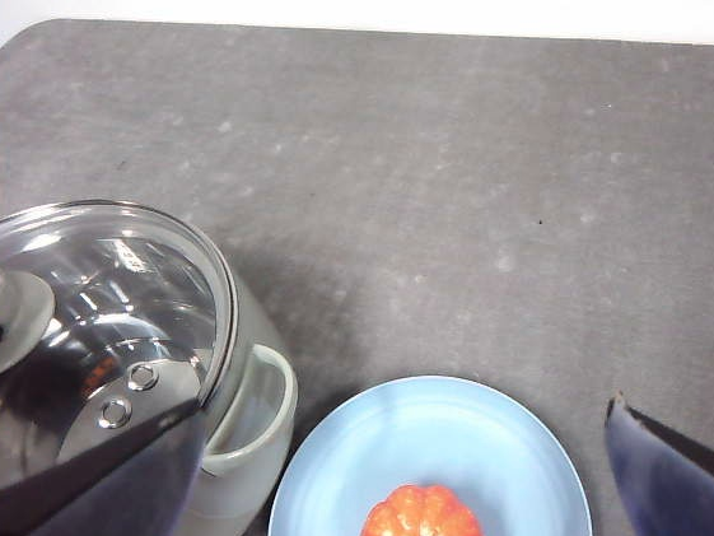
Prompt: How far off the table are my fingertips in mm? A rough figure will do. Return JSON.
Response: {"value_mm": 270}

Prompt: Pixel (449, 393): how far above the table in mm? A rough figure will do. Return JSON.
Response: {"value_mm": 18}

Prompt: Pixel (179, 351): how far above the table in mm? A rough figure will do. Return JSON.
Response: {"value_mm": 28}

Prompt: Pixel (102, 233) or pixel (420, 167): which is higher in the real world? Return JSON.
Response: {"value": "pixel (102, 233)"}

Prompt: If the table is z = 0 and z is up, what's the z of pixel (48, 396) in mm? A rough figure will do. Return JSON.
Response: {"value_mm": 45}

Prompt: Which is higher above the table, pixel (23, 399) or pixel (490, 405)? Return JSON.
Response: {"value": "pixel (23, 399)"}

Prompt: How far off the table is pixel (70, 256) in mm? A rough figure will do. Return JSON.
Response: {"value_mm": 115}

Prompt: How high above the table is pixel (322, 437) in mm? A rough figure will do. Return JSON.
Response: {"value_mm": 20}

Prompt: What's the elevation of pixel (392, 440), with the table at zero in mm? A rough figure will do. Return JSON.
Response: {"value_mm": 0}

